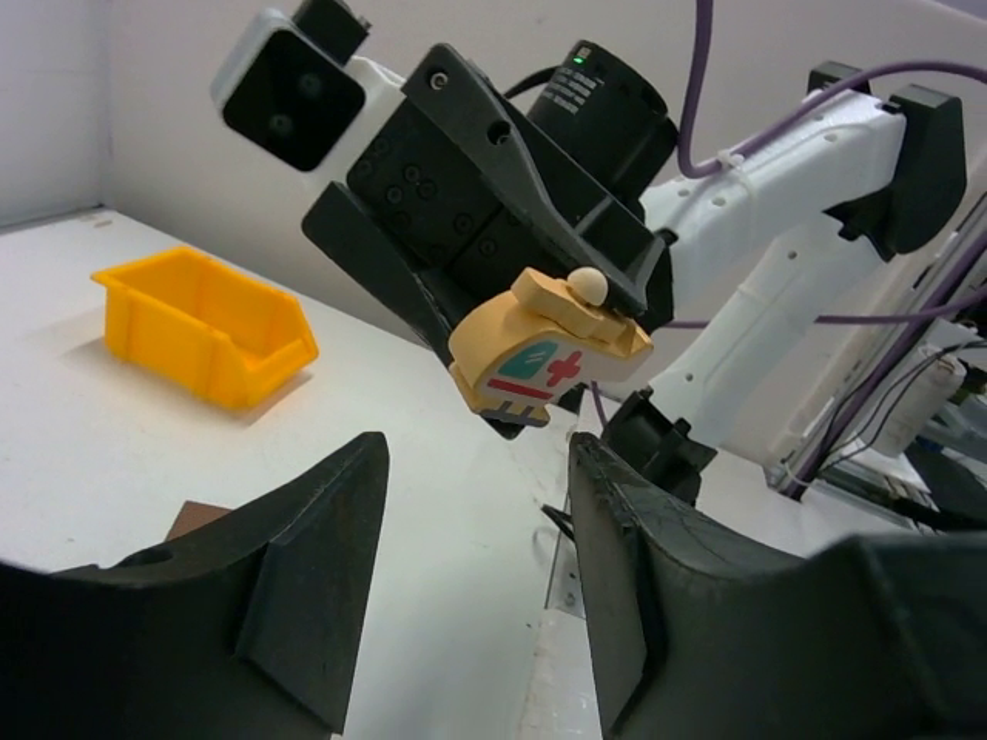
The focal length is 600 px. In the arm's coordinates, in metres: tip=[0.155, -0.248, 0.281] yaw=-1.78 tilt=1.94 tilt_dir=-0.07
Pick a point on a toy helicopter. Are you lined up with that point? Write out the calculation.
Toy helicopter: at (540, 347)
Where the gripper would land, going straight down: below the picture
Gap right in the picture ≈ 0.009 m
Gap up in the picture ≈ 0.014 m
Picture right, in the arm's axes = (cos(yaw), sin(yaw)) = (cos(-1.78), sin(-1.78)) = (-0.208, -0.978)
Picture up, in the arm's axes = (-sin(yaw), cos(yaw)) = (0.978, -0.208)
Move = gap right × picture right + gap up × picture up = 0.009 × (-0.208, -0.978) + 0.014 × (0.978, -0.208) = (0.012, -0.012) m
New position = tip + move = (0.155, -0.248) + (0.012, -0.012) = (0.167, -0.260) m
Distance to move = √(0.012² + (-0.012)²) = 0.017 m
Lined up (within 0.02 m)? 0.017 < 0.02, so yes
